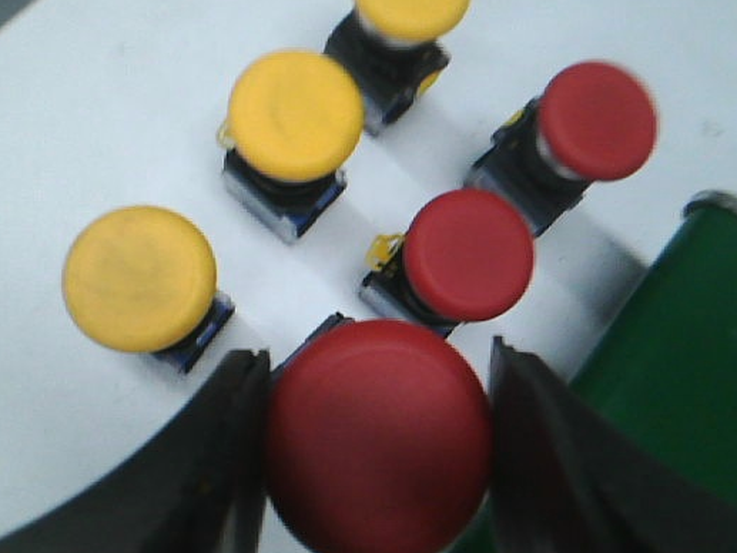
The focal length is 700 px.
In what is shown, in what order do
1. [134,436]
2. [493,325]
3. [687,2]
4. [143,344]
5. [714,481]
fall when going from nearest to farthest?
[143,344], [714,481], [134,436], [493,325], [687,2]

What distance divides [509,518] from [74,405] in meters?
0.18

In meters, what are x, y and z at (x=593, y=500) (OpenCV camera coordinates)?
(0.025, 0.025, 0.081)

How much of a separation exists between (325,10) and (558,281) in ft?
0.48

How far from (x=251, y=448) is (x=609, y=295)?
0.21 meters

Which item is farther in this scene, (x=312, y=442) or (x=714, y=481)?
(x=714, y=481)

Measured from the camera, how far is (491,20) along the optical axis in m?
0.30

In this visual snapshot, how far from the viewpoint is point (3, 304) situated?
0.810 ft

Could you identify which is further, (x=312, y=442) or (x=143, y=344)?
(x=143, y=344)

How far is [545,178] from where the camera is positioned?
0.773ft

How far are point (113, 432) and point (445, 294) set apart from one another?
0.13m

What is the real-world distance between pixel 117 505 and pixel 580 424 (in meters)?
0.06

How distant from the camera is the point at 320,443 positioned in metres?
0.12

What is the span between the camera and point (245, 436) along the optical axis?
0.10 metres

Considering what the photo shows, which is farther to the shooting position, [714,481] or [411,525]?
[714,481]

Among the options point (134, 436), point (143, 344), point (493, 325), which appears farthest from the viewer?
point (493, 325)

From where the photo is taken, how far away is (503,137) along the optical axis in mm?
246

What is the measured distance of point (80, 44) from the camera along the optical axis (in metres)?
0.27

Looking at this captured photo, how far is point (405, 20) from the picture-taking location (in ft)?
0.68

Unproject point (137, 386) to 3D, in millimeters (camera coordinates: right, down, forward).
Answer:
(-81, 38, 249)

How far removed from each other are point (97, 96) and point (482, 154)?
153 millimetres

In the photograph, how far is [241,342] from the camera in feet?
0.85

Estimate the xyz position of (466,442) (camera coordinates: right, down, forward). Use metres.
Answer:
(0.016, 0.027, 0.117)
